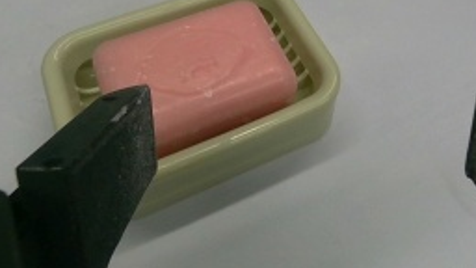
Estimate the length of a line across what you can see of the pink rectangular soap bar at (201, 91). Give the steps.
Actual size ~ 5.3 cm
Endpoints: (173, 20), (218, 132)
Size in pixels = sqrt((218 - 173)**2 + (132 - 20)**2) = 121 px
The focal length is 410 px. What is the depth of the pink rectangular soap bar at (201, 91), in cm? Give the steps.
Distance from the camera = focal length * actual size / size in pixels = 410 * 5.3 / 121 = 18.0 cm
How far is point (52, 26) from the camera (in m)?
0.227
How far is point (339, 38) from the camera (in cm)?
23.4
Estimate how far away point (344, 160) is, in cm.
19.6
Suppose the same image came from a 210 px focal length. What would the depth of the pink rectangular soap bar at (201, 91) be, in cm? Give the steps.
Distance from the camera = focal length * actual size / size in pixels = 210 * 5.3 / 121 = 9.2 cm
